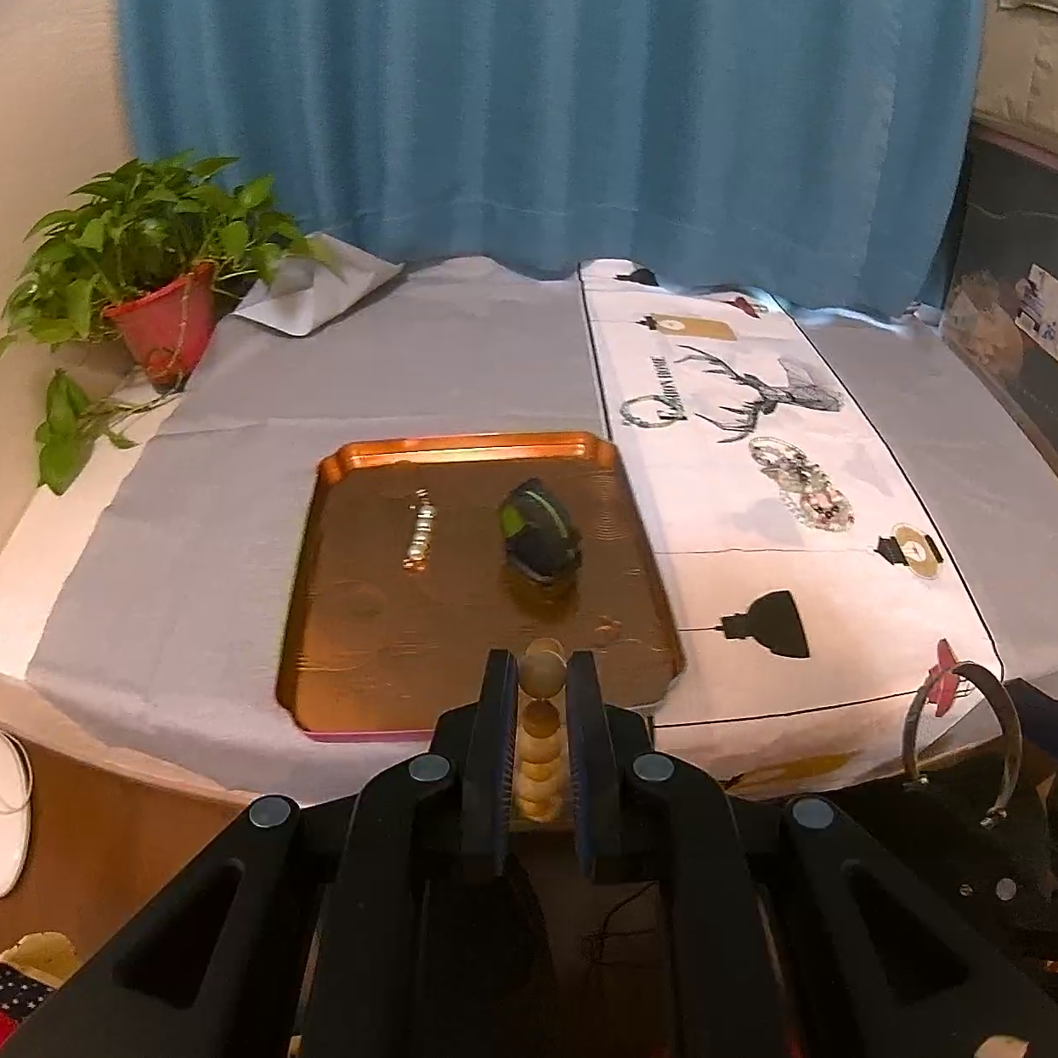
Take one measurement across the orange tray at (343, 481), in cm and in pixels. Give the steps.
Physical size ≈ 26.1 cm
Edge pixels: (290, 597), (657, 571)
Apparent size = √((657 − 290)² + (597 − 571)²) = 368 px
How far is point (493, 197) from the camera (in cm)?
65.3
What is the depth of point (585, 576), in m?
0.368
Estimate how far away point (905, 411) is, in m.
0.544
